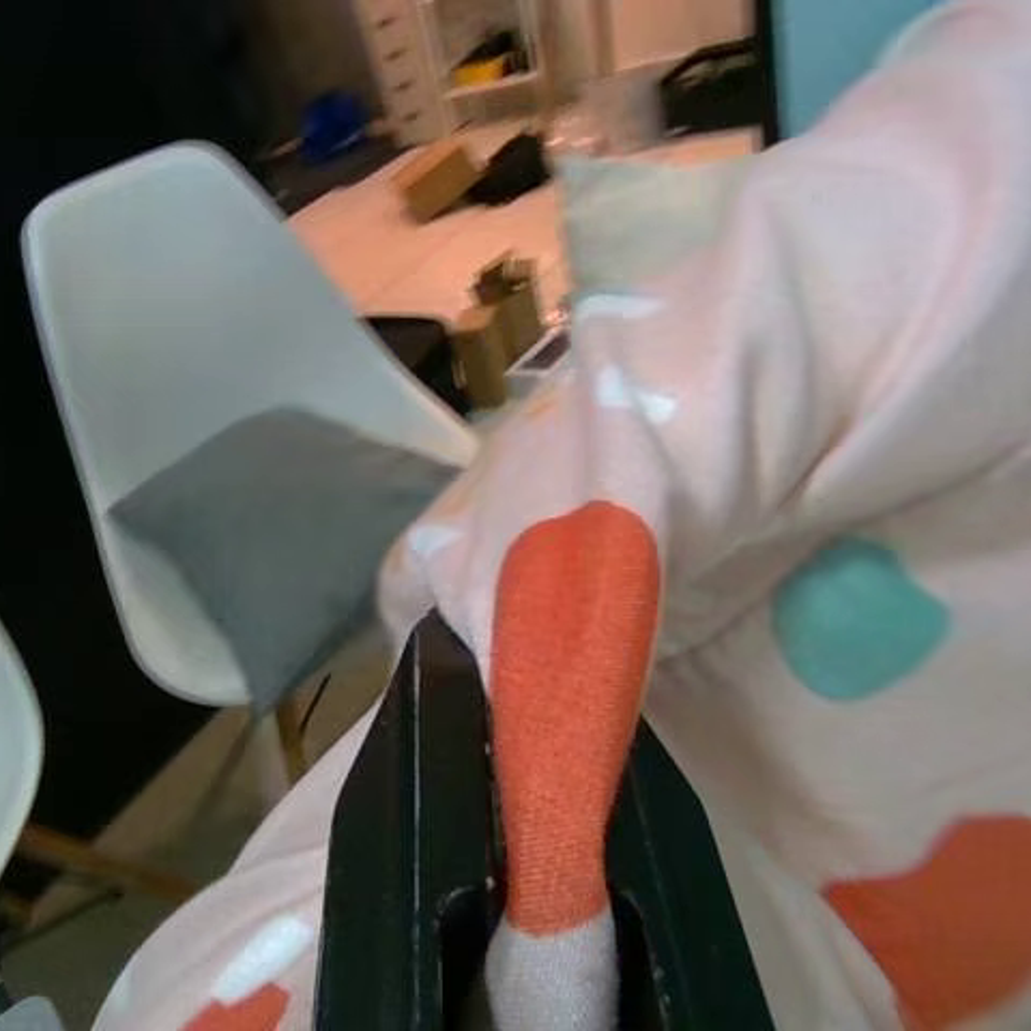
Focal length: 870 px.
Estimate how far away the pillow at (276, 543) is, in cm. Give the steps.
True size ≈ 26.0 cm
Opposite edges: (203, 598), (403, 449)
Size in the image = √((403 - 203)² + (598 - 449)²) = 249 px
Depth = focal length · true size / size in the image = 870 · 26.0 / 249 = 90.8 cm
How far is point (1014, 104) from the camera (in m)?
0.124
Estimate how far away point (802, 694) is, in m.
0.127
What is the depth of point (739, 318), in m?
0.109
